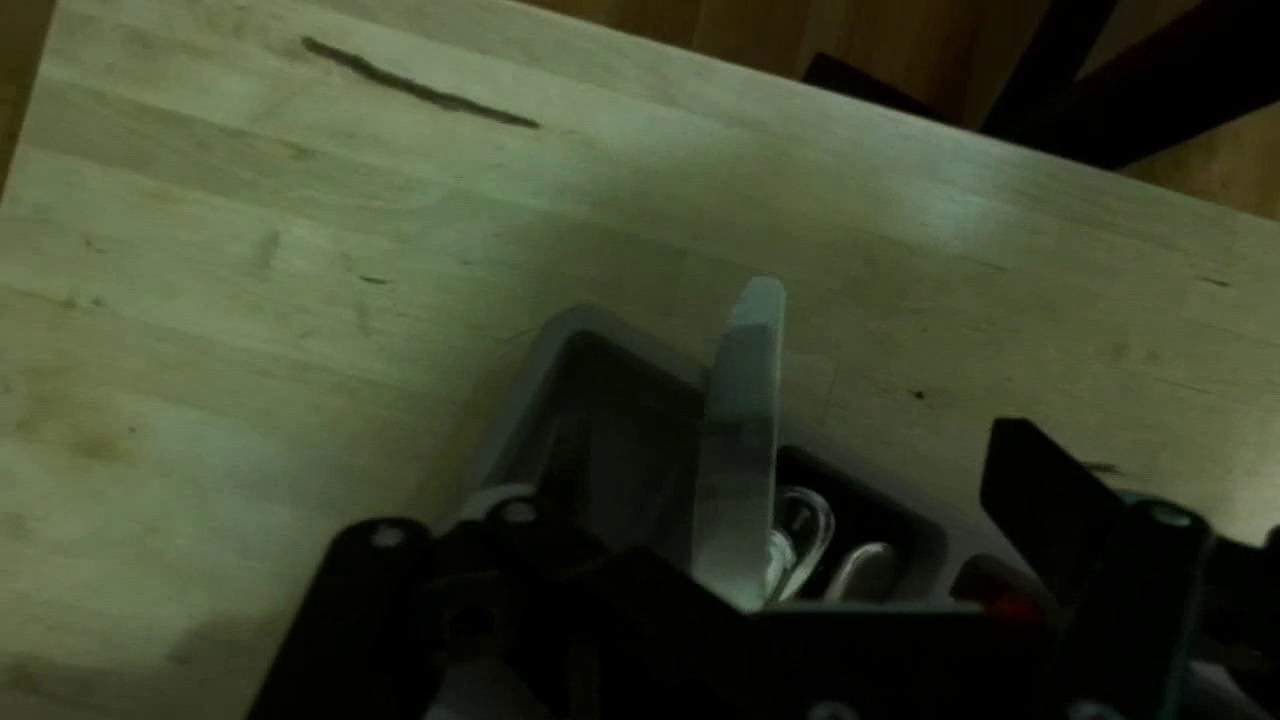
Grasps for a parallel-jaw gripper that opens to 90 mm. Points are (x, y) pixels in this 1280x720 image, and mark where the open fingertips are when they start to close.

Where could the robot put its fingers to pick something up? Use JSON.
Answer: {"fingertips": [[639, 298], [691, 583]]}

